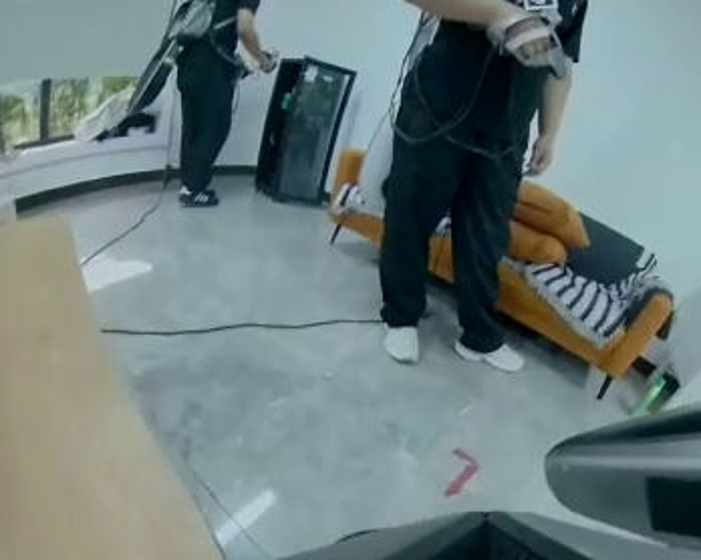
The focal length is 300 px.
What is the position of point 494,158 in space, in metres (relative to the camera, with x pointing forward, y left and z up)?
(0.742, -0.347, 0.339)

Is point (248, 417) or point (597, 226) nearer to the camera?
point (248, 417)

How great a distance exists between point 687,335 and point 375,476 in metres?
1.663

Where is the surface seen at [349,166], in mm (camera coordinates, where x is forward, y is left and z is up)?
(1652, 25, 585)

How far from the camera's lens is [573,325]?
0.910 meters

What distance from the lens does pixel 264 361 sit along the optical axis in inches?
37.54

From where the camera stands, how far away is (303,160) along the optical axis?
244.2cm

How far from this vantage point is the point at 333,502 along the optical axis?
0.567 m

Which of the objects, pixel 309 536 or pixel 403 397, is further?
pixel 403 397

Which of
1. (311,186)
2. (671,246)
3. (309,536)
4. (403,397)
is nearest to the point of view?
(309,536)

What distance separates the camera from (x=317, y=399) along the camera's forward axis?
0.836 meters

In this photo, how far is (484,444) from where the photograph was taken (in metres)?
0.714

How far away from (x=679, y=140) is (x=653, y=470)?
6.209ft

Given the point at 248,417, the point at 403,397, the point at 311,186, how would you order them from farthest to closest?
1. the point at 311,186
2. the point at 403,397
3. the point at 248,417

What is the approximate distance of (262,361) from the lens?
95.3cm

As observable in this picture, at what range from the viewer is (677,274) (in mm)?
986

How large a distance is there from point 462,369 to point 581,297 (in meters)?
0.551

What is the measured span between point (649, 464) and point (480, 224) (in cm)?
89.9

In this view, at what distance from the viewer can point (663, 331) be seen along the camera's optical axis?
693mm

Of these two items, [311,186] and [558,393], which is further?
[311,186]

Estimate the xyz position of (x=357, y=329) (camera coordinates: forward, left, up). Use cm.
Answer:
(116.0, -2.2, -18.1)

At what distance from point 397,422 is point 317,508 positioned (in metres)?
0.324

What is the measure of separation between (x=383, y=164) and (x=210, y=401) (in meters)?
0.876
